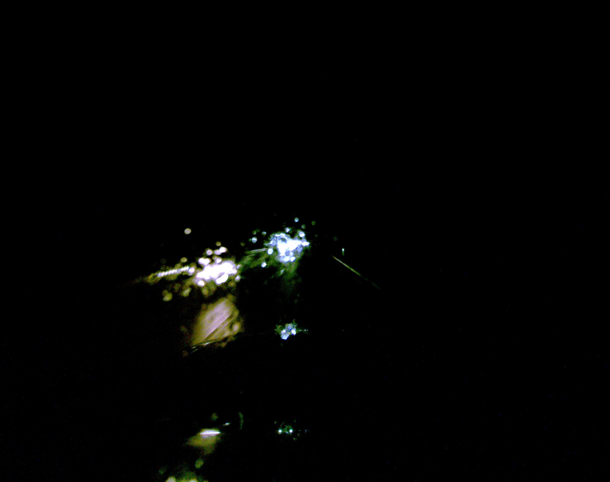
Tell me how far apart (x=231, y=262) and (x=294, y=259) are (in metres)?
11.1

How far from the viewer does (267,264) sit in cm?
1549

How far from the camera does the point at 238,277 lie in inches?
356

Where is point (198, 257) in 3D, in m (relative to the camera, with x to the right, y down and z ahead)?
(-3.89, 0.62, 8.03)

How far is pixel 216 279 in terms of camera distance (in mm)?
7991

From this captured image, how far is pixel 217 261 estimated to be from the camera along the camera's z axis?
26.9 feet

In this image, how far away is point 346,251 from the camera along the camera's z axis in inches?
933

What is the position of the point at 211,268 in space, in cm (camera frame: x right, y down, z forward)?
(-342, 98, 799)

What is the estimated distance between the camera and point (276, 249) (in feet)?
112

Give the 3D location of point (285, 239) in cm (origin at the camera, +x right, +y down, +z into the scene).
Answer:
(-359, -1, 3447)

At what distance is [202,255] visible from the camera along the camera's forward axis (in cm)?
802

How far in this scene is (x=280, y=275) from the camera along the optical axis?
10.1 m

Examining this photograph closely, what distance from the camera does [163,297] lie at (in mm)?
6588

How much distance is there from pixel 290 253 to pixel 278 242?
232 cm

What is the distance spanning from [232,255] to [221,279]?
1207 mm
